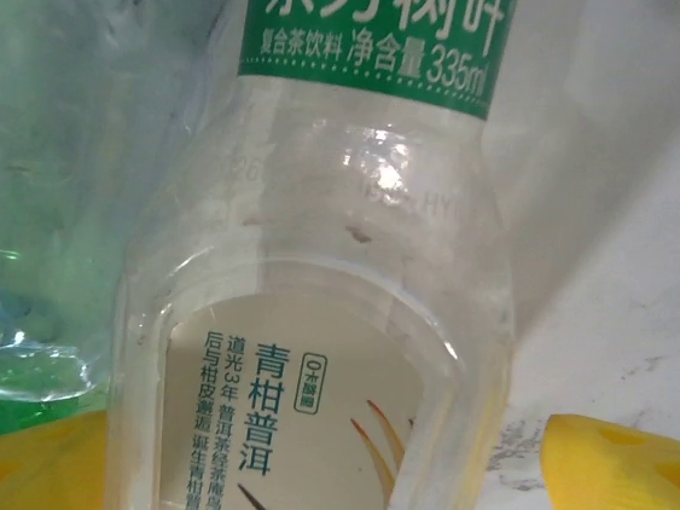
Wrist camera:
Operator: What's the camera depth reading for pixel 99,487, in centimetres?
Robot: 8.1 centimeters
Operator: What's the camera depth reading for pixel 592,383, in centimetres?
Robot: 12.0 centimeters
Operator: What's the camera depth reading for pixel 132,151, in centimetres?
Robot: 11.1 centimeters
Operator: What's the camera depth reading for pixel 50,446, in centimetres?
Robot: 7.4 centimeters
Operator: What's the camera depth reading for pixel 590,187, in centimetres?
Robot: 10.5 centimeters
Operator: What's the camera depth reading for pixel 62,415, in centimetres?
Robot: 12.9 centimeters
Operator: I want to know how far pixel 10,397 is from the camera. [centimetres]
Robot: 12.6 centimeters
